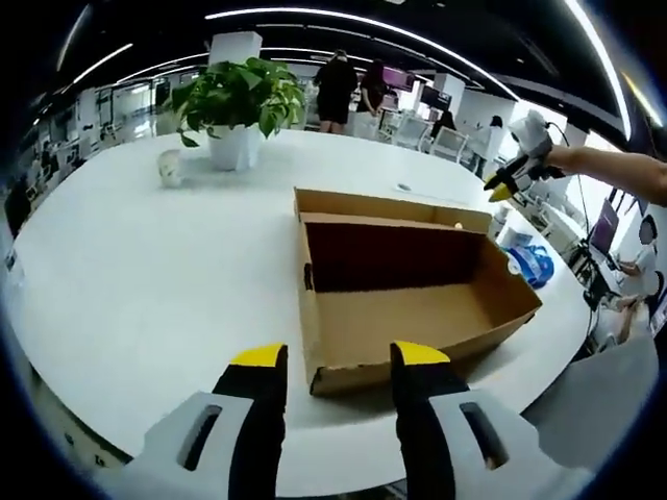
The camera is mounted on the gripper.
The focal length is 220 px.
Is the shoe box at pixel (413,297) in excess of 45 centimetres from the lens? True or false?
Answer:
False
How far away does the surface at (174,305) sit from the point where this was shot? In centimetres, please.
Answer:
About 20.8 centimetres.
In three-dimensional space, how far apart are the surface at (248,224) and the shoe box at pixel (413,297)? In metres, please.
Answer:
It comes to 0.287 metres.
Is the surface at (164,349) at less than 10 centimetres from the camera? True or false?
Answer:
False
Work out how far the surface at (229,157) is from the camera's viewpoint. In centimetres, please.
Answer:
About 47.5 centimetres.
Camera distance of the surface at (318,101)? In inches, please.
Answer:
Somewhere near 92.0 inches.
